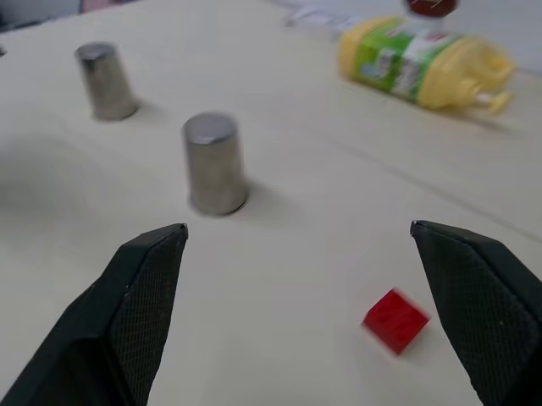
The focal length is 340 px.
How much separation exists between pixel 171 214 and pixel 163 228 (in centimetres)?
20.9

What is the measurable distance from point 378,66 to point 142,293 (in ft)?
1.506

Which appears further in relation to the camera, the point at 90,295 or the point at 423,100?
the point at 423,100

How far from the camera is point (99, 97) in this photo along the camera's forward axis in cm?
40.0

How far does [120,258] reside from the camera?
7.3 centimetres

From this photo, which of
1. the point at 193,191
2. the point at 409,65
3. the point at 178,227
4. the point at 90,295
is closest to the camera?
the point at 90,295

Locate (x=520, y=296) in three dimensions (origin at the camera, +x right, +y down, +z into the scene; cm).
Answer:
(4.7, 1.7, 6.1)

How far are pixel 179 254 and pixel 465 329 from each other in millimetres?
75

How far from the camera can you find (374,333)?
0.207 meters

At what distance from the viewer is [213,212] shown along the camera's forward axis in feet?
0.977

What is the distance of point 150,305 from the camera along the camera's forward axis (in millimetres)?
72

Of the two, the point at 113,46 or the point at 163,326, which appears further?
the point at 113,46

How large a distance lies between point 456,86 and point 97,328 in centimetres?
45.4

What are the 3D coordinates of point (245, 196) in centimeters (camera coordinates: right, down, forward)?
(-2.0, -0.6, 30.8)

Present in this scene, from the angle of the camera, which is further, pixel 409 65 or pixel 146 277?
pixel 409 65

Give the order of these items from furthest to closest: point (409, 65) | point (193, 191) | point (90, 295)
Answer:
1. point (409, 65)
2. point (193, 191)
3. point (90, 295)

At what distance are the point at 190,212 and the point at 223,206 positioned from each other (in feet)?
0.101

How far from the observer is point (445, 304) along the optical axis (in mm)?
85

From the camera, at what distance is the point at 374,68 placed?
44.8cm

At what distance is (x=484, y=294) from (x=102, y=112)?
0.438 meters

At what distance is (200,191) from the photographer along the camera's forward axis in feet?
0.961

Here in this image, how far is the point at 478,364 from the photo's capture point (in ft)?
0.231

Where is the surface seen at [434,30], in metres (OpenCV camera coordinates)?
(0.223, -0.230, 0.436)
